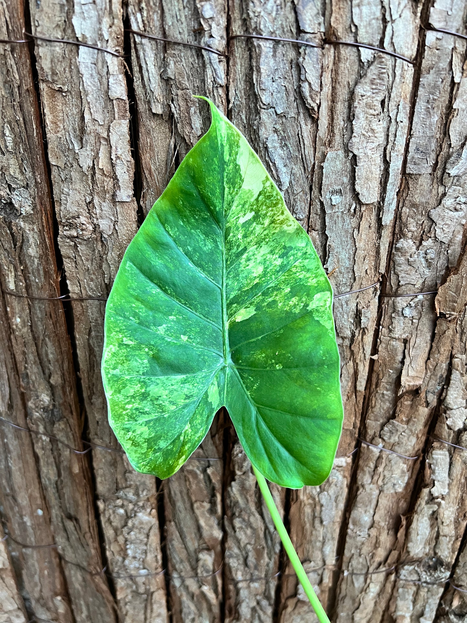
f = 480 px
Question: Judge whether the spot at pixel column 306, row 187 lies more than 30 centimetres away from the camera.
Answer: yes

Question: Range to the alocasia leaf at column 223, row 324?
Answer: 39.1 centimetres from the camera.

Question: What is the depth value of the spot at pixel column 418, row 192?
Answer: I'd estimate 42.2 centimetres.

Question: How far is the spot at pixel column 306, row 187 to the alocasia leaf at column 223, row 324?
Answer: ~14.0 centimetres

